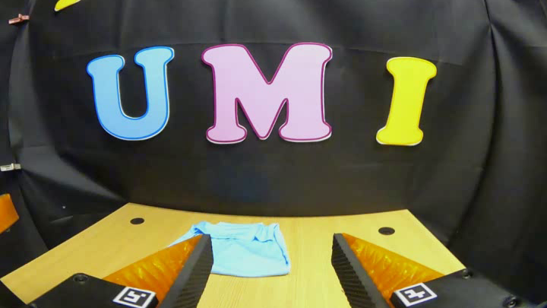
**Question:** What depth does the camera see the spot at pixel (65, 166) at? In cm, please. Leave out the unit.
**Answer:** 36.0

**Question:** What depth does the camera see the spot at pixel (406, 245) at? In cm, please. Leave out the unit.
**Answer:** 31.1

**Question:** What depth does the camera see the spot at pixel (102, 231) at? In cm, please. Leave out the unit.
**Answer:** 32.9

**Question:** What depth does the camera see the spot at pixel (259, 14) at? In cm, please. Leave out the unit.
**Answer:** 32.4

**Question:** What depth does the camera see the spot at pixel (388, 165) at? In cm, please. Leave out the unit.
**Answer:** 40.8

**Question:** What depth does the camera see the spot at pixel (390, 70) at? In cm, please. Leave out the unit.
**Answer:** 33.8

